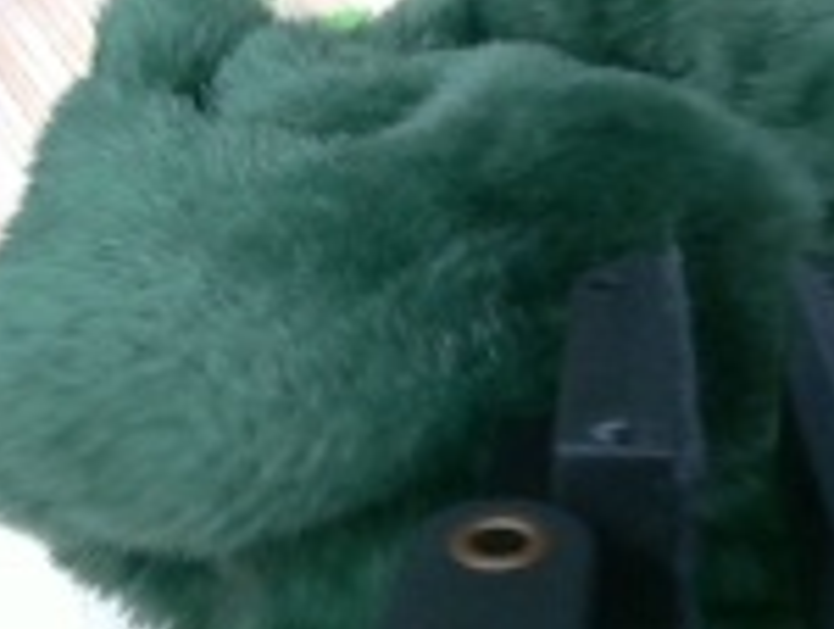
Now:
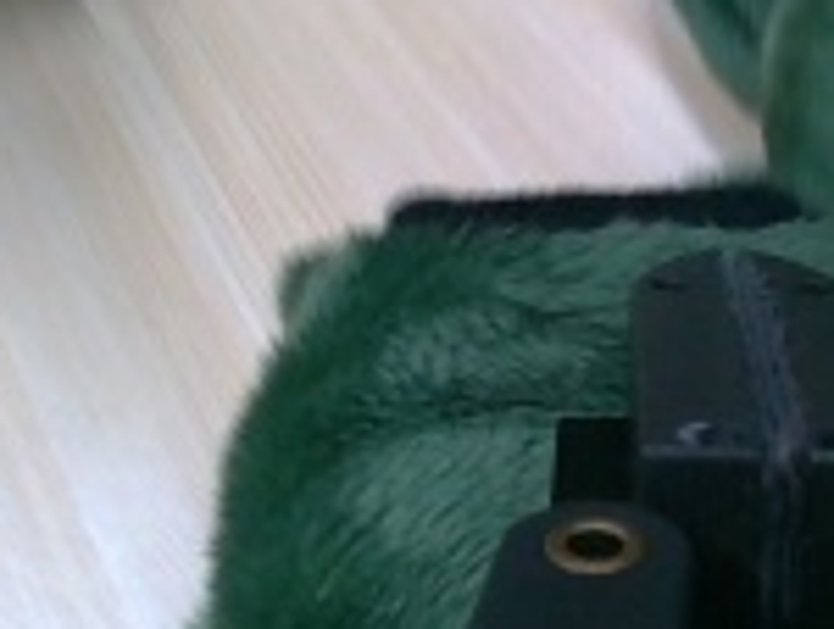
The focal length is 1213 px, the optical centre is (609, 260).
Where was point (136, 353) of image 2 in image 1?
out of view
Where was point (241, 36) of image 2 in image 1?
out of view
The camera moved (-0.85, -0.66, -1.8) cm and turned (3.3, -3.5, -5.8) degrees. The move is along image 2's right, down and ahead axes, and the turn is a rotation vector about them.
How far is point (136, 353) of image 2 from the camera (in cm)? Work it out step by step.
In image 1: out of view, so can't triangulate
Estimated depth ≈ 18.7 cm
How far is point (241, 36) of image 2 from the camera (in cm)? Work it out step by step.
In image 1: out of view, so can't triangulate
Estimated depth ≈ 22.2 cm
